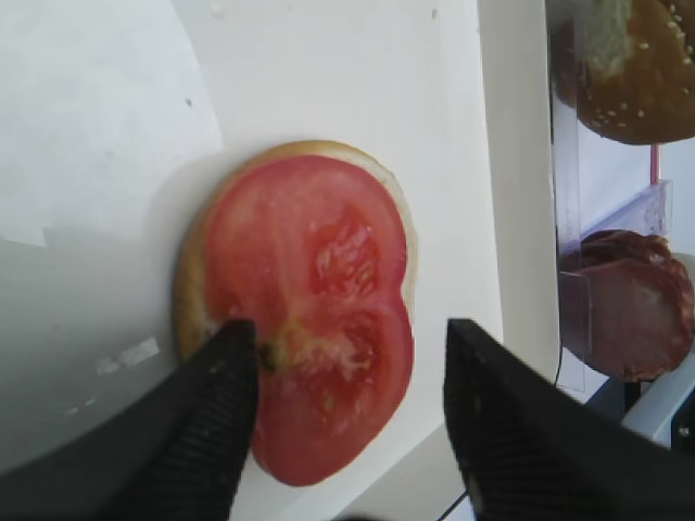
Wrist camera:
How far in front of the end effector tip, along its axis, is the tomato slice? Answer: 0.8 inches
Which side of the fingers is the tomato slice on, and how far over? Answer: 0.4 inches to the left
